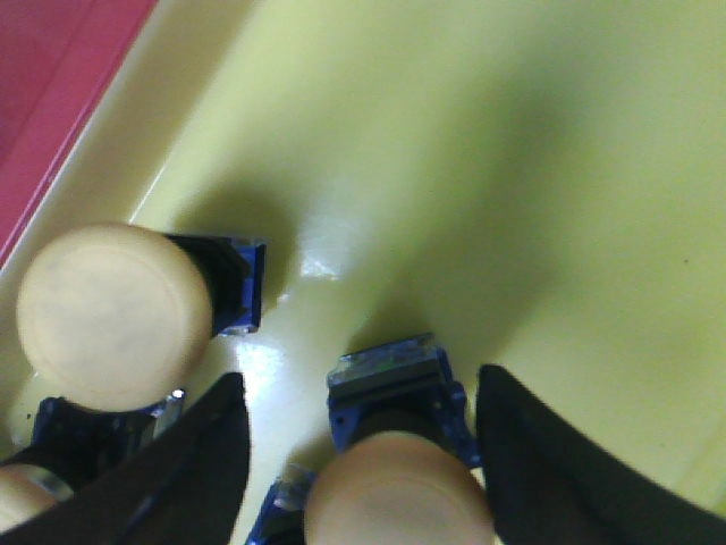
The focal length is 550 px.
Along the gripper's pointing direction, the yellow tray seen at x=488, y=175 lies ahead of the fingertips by 0.079 metres.
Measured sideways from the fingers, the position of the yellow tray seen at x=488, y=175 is 0.040 metres right.
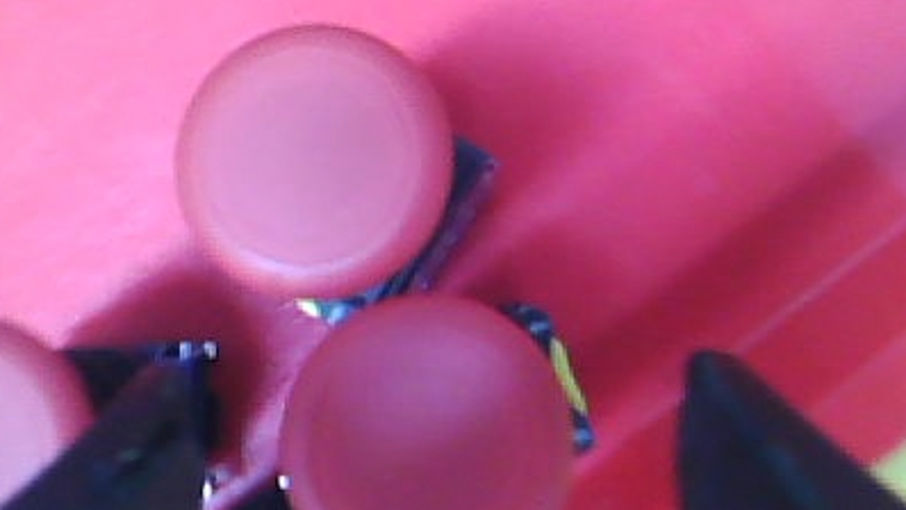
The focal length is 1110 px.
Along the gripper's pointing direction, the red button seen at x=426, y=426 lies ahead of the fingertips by 0.016 metres.
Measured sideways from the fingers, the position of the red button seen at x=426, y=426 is 0.003 metres left.
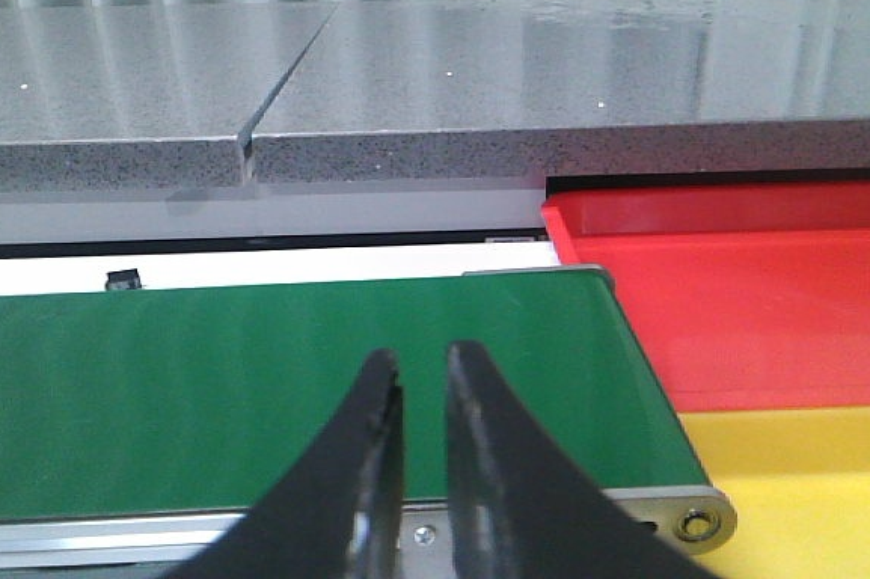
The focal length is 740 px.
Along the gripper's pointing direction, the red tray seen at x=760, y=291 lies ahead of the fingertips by 0.325 metres.
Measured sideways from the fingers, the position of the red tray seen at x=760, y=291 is 0.217 metres right.
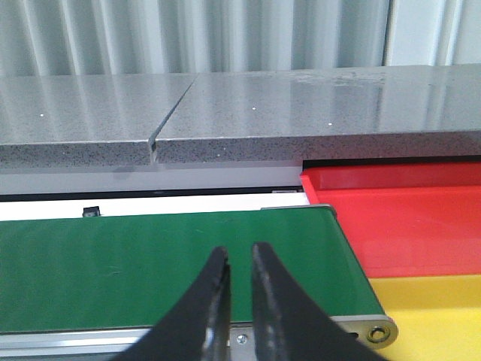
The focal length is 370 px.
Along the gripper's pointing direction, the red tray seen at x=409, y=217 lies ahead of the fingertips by 0.324 metres.
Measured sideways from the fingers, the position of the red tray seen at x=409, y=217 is 0.219 metres right.
